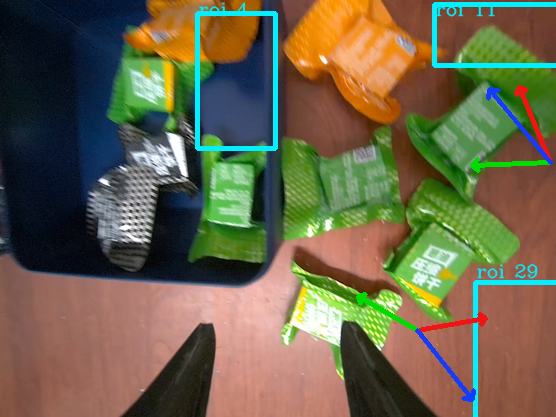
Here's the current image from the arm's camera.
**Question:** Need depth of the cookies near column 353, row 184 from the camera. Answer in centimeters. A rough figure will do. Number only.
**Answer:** 15

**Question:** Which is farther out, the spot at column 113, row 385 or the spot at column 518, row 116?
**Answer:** spot at column 113, row 385

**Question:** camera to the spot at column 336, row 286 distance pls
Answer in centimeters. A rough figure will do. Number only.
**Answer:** 17

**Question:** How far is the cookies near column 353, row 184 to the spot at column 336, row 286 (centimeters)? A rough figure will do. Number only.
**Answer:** 7

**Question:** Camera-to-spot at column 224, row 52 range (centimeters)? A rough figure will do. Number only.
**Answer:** 16

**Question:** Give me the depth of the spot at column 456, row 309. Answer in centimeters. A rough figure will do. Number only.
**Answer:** 17

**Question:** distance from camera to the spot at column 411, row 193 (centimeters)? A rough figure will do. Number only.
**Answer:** 16

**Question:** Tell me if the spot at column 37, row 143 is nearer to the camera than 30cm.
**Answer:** Yes

